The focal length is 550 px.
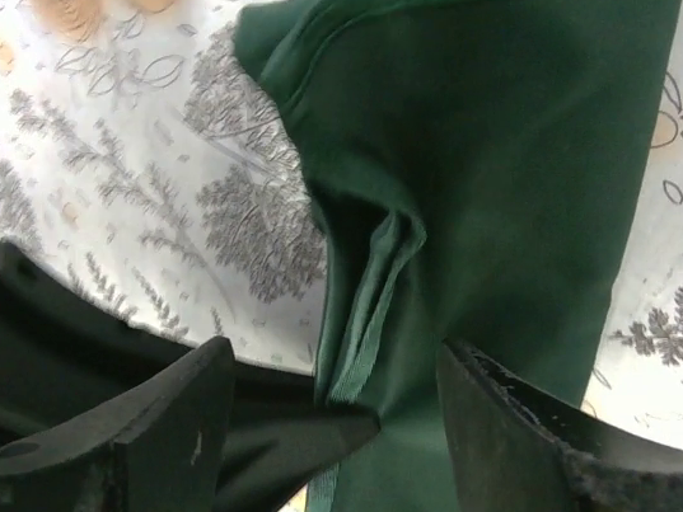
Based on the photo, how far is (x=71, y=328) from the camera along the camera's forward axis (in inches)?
5.55

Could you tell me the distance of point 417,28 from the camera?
0.12 metres

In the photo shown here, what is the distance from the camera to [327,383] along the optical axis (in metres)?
0.17

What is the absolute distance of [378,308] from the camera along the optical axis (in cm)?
15.0

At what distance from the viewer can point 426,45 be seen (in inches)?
4.76

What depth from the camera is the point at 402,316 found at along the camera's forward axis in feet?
0.51

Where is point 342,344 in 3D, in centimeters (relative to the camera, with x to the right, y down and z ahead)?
(0.0, 2.6, 16.0)

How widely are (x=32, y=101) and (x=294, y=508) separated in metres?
0.20

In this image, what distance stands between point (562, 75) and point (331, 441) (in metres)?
0.12

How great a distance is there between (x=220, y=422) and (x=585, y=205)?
0.10 metres

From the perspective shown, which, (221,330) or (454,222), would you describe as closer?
(454,222)

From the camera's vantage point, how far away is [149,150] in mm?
197

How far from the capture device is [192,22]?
0.545ft

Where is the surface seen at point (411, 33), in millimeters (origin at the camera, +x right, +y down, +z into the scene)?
(15, -48, 120)

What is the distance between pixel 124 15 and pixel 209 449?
0.457 ft

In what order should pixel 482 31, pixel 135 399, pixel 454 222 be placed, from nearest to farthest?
pixel 135 399 → pixel 482 31 → pixel 454 222

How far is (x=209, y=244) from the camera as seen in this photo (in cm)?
20.2

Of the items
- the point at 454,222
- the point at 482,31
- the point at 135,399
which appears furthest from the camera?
the point at 454,222

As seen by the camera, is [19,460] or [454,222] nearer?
[19,460]

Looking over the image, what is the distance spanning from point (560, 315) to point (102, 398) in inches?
4.60

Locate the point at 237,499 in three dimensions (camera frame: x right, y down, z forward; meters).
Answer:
(-0.031, 0.073, 0.160)

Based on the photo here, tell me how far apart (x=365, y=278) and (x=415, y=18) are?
0.06m

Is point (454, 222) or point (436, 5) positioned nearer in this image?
point (436, 5)
